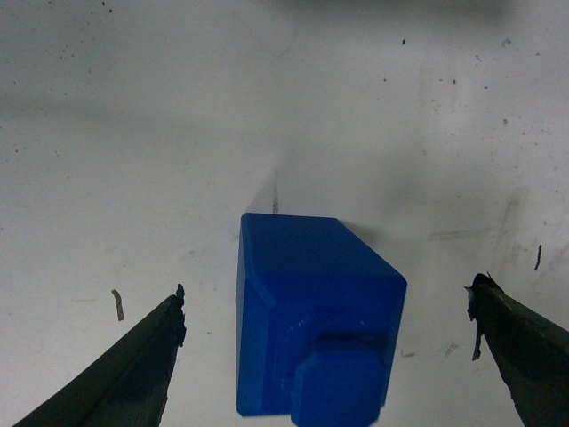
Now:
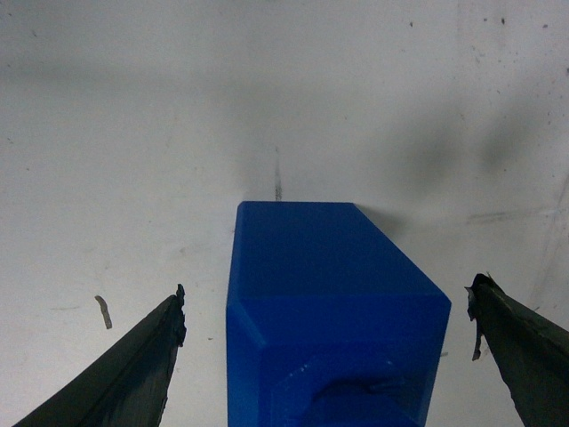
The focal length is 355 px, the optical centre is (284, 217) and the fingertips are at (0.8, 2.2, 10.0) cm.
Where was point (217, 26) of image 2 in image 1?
[234, 72]
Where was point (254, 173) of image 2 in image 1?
[256, 190]
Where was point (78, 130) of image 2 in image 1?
[114, 148]
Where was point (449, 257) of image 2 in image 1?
[415, 267]
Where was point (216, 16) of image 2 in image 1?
[233, 65]
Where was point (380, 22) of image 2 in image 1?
[361, 77]
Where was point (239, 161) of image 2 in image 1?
[244, 179]
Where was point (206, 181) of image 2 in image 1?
[216, 195]
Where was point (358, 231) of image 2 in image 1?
[342, 239]
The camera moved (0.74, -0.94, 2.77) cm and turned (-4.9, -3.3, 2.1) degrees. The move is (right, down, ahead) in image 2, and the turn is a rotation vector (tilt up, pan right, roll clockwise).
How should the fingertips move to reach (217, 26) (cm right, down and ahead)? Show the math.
In image 1: (234, 72)
Lens distortion: small
Without the rotation = (234, 72) rotated by (4.9, 3.3, -2.1) degrees = (247, 38)
Shift in x = 247 - 217 = 30 px
Pixels from centre = 247 - 284 = -37 px
Depth = (focal length * move right - pixels from centre * move ahead) / shift = (355 * 0.74 - (-37) * 2.77) / 30 = (262.7 - (-102.49)) / 30 = 365.19 / 30 = 12.2 cm
Right of the camera = (x - centre x) * depth / focal length = (217 - 284) * 12.2 / 355 = -2.3 cm
Down from the camera = (y - centre y) * depth / focal length = (26 - 217) * 12.2 / 355 = -6.6 cm
Offset = (right, down, depth) - fingertips = (-2.3, -6.6, 12.2) - (0.8, 2.2, 10.0) = (-3.1, -8.8, 2.2) cm
Between the fingers? no
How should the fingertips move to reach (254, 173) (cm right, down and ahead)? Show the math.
In image 1: (256, 190)
Lens distortion: small
Without the rotation = (256, 190) rotated by (4.9, 3.3, -2.1) degrees = (275, 160)
Shift in x = 275 - 254 = 21 px
Pixels from centre = 275 - 284 = -9 px
Depth = (focal length * move right - pixels from centre * move ahead) / shift = (355 * 0.74 - (-9) * 2.77) / 21 = (262.7 - (-24.93)) / 21 = 287.63 / 21 = 13.7 cm
Right of the camera = (x - centre x) * depth / focal length = (254 - 284) * 13.7 / 355 = -1.2 cm
Down from the camera = (y - centre y) * depth / focal length = (173 - 217) * 13.7 / 355 = -1.7 cm
Offset = (right, down, depth) - fingertips = (-1.2, -1.7, 13.7) - (0.8, 2.2, 10.0) = (-2.0, -3.9, 3.7) cm
Between the fingers? no
